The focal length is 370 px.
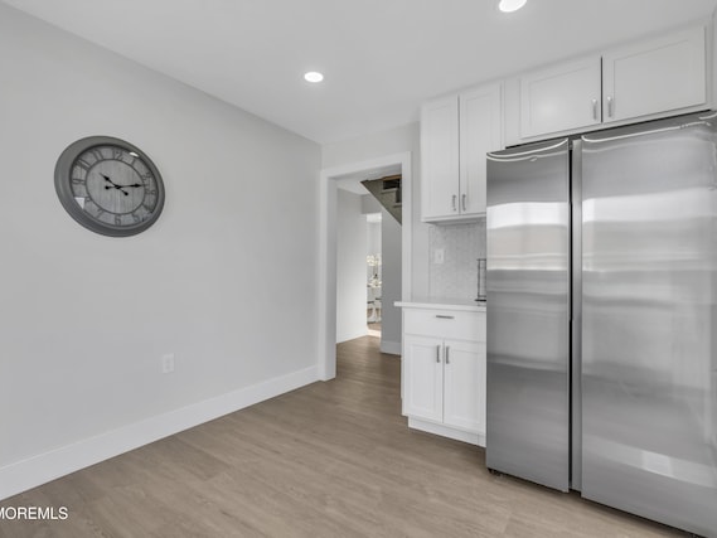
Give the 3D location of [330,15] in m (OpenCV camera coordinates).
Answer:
(-0.15, -1.32, 1.92)

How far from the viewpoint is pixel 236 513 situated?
5.69 feet

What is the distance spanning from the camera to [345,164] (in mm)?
3706

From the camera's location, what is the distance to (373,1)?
1.82 m

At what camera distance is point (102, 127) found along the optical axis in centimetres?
217

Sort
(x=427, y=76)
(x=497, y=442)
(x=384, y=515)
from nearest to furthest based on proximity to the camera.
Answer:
1. (x=384, y=515)
2. (x=497, y=442)
3. (x=427, y=76)

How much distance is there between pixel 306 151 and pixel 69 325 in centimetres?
253

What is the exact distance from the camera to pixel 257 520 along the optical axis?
1688 mm

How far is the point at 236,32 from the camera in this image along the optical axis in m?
2.03

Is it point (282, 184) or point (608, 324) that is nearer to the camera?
point (608, 324)

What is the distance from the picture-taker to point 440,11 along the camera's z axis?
74.8 inches

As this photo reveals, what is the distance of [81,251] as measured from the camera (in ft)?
6.81

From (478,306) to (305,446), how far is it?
1.44m

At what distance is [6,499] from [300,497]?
4.79ft

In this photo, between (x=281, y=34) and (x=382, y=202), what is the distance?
309cm

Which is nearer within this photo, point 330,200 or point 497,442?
point 497,442

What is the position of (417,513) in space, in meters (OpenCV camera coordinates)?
(0.28, 1.16, 1.76)

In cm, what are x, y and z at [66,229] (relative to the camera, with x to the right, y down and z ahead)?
(-165, -22, 201)

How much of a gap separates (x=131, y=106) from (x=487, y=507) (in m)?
3.09

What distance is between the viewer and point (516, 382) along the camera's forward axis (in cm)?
202

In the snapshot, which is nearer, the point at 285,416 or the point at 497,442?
the point at 497,442

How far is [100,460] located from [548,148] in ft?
10.1

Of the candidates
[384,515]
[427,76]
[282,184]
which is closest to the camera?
[384,515]
